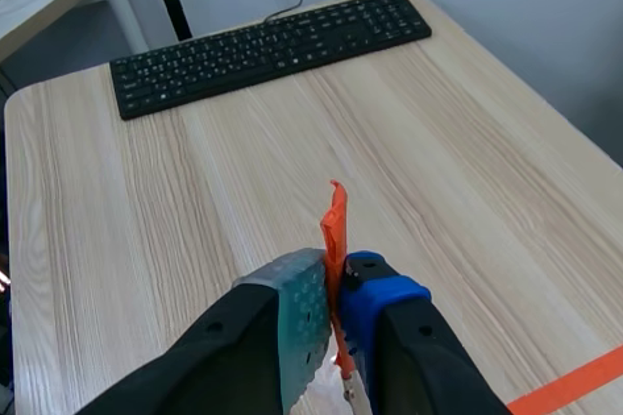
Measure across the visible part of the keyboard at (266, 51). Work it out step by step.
Actual size ≈ 42.3 cm
Edges: (115, 92), (416, 11)
Size in pixels = √((416 - 115)² + (92 - 11)²) = 312 px
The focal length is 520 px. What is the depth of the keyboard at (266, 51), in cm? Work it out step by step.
Distance from the camera = focal length × actual size / size in pixels = 520 × 42.3 / 312 = 70.5 cm
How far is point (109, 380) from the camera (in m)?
0.428
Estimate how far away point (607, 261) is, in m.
0.476
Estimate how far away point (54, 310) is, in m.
0.474
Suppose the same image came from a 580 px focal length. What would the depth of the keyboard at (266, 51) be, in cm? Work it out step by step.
Distance from the camera = focal length × actual size / size in pixels = 580 × 42.3 / 312 = 78.6 cm
